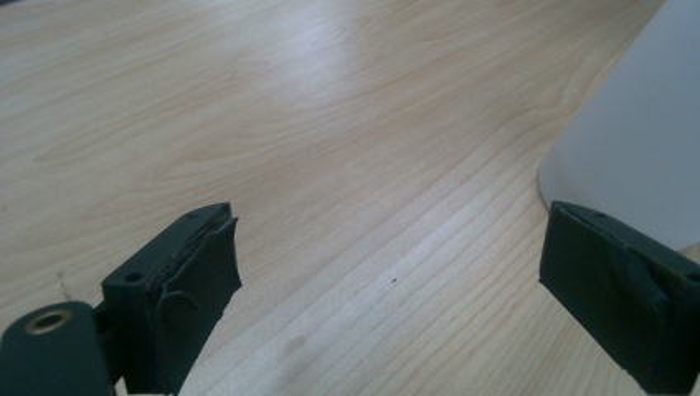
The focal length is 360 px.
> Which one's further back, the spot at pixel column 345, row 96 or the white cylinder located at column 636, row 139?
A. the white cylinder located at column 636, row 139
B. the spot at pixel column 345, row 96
B
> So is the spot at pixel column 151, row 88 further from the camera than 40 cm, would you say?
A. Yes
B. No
B
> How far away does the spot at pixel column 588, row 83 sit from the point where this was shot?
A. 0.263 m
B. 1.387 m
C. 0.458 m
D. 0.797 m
A
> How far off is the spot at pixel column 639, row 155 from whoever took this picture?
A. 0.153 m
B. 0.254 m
A
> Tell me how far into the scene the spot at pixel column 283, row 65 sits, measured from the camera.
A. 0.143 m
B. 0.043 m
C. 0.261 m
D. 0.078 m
C
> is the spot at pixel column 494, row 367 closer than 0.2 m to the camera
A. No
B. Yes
B
